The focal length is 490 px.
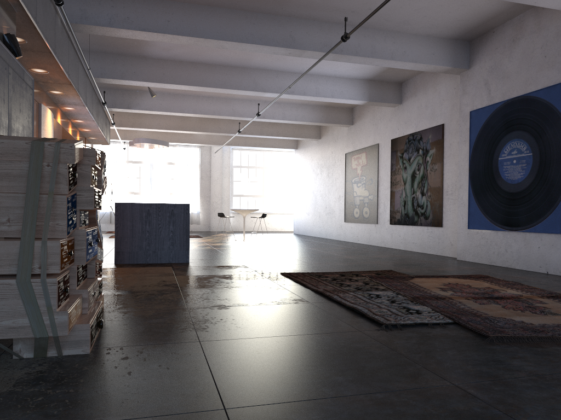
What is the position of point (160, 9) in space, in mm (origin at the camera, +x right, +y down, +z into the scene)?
(-2077, -3132, 7169)

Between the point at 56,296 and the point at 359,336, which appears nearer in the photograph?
the point at 56,296

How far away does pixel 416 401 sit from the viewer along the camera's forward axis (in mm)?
2126

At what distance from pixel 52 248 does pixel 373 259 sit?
22.5 ft

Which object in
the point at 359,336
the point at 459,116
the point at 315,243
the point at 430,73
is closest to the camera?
the point at 359,336

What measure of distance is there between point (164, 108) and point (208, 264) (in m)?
6.63

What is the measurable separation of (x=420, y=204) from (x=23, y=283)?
30.2ft

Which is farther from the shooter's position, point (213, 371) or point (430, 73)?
point (430, 73)

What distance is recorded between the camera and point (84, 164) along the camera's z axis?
321 centimetres

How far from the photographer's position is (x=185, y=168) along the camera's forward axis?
21252 mm

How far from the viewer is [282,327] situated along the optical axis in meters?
3.46

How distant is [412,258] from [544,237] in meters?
2.54

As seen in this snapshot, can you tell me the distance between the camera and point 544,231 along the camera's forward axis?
7025 millimetres

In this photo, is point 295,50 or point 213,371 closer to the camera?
point 213,371

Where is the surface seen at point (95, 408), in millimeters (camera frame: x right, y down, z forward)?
(-850, 778, 2007)

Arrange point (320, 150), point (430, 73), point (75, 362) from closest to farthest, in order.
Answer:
point (75, 362) → point (430, 73) → point (320, 150)

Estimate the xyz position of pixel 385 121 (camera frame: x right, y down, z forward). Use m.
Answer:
(2.16, -2.52, 12.34)

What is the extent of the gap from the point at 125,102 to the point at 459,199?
8665mm

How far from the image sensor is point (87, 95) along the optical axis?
29.2 ft

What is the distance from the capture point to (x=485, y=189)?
326 inches

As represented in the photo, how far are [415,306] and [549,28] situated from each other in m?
5.20

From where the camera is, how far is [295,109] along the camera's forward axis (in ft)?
45.4

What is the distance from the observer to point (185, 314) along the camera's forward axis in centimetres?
387
